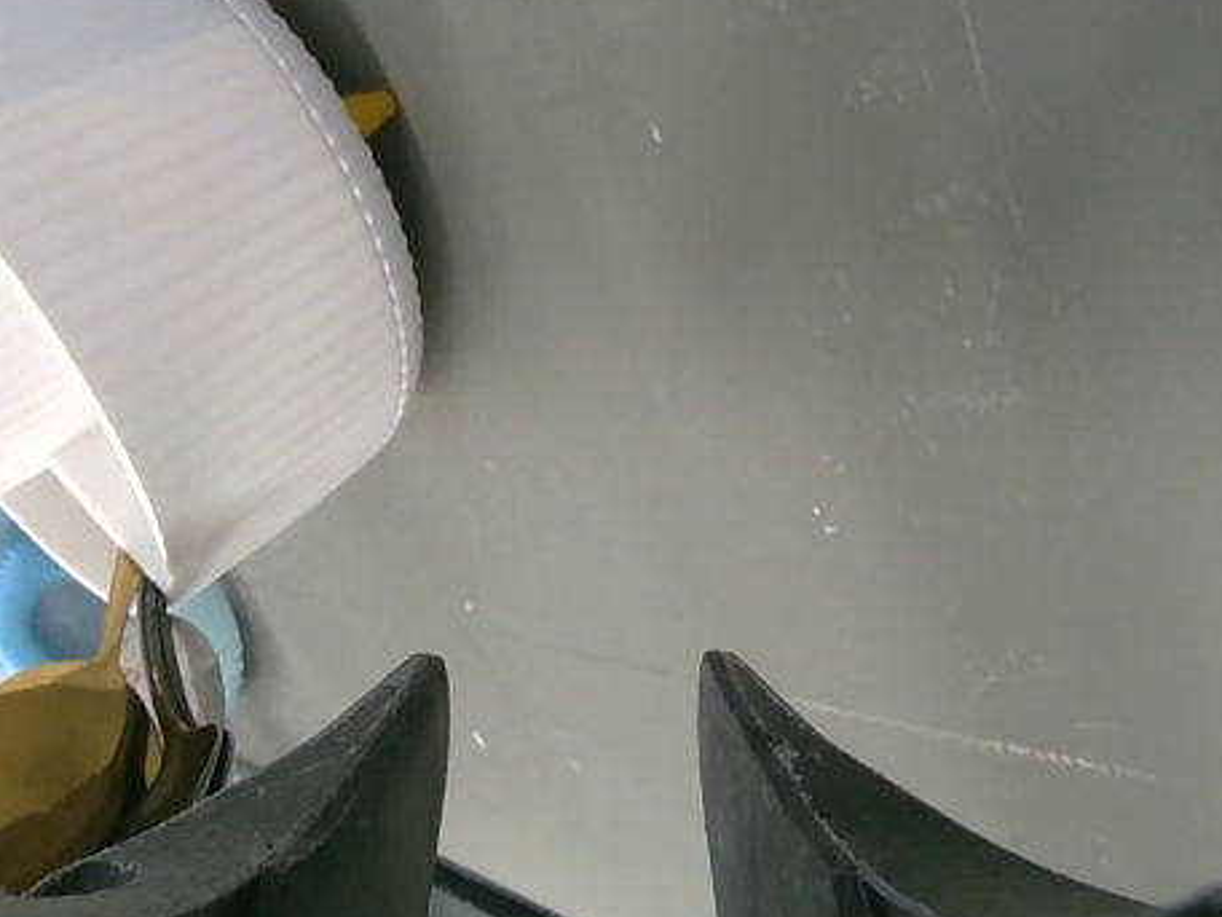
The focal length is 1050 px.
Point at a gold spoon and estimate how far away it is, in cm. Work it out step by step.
Position in the image: (41, 776)
Endpoints: (3, 681), (132, 803)
Span in the image = sqrt((132 - 3)^2 + (803 - 681)^2) = 178 px
Actual span: about 3.3 cm
Distance from the camera = focal length * actual span / span in the image = 1050 * 3.3 / 178 = 19.5 cm
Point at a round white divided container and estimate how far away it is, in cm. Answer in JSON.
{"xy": [124, 312], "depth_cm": 18.8}
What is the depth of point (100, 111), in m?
0.19
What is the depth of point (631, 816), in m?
0.38
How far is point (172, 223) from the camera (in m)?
0.20
